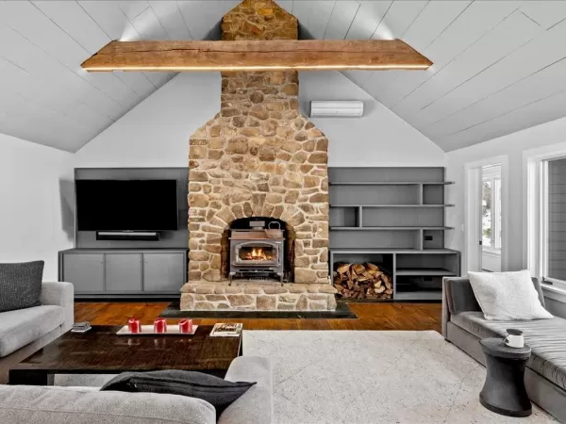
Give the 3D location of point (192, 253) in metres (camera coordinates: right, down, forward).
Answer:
(-1.20, 0.56, 5.46)

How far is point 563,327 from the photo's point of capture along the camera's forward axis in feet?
10.9

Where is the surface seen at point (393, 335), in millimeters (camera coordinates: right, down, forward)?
(1141, 1284, 4364)

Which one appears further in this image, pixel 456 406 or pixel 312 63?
pixel 312 63

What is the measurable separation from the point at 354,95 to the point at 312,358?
4.06 metres

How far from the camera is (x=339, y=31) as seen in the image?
16.2 feet

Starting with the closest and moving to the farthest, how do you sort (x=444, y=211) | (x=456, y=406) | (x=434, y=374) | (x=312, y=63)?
(x=456, y=406) → (x=434, y=374) → (x=312, y=63) → (x=444, y=211)

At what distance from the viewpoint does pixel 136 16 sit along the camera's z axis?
3.96 meters

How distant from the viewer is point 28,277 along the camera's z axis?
3561 mm

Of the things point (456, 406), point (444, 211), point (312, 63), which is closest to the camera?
point (456, 406)

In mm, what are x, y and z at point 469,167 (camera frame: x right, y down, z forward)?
(2511, -606, 5759)

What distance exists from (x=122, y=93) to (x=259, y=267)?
9.60 feet

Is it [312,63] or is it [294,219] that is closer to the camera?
[312,63]

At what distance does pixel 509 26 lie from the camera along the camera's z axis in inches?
123

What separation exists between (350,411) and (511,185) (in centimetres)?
329

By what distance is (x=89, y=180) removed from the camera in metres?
5.87

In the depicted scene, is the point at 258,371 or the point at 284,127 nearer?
the point at 258,371

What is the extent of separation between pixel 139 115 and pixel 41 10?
3098 millimetres

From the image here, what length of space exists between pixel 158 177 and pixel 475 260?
4767mm

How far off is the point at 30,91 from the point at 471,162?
5.31m

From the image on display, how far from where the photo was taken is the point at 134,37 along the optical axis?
4229 mm

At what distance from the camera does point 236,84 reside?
5564 millimetres

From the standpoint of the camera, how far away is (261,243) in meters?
5.48
